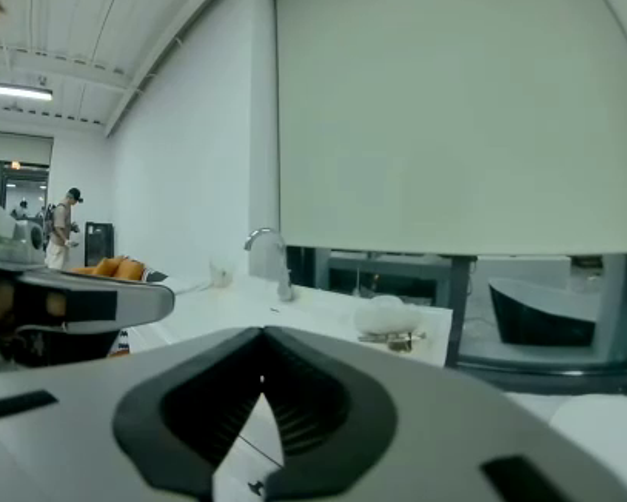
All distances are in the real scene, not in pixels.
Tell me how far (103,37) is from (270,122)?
7.108 feet

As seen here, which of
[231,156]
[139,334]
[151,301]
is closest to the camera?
[151,301]

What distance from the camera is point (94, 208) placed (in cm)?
277.0

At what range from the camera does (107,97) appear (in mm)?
1972

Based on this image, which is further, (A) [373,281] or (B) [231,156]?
(A) [373,281]

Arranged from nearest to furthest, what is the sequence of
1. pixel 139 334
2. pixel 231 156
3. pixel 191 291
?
pixel 139 334, pixel 191 291, pixel 231 156

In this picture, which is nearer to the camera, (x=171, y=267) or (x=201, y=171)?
(x=201, y=171)

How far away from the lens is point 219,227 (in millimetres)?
1095

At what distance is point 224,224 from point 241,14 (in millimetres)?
1244

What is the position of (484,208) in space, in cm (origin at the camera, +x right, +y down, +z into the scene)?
(53.6, -11.1, 66.2)

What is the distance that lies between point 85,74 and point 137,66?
25.04 inches

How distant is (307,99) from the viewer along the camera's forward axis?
93.3 centimetres

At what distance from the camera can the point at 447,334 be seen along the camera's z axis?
0.541 metres

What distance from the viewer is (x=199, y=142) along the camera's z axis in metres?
1.156

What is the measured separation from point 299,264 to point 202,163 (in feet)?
2.595

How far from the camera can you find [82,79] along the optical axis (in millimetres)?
1312

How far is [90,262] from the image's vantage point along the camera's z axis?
2.320 meters

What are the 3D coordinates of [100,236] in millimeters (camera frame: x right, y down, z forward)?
(-2904, -87, 2411)

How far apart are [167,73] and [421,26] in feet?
6.710

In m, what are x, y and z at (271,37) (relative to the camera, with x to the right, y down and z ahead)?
(-0.186, -1.192, 0.963)

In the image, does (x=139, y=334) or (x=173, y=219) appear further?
(x=173, y=219)

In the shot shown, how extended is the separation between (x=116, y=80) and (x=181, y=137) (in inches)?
72.06

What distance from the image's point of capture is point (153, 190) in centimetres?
159.2
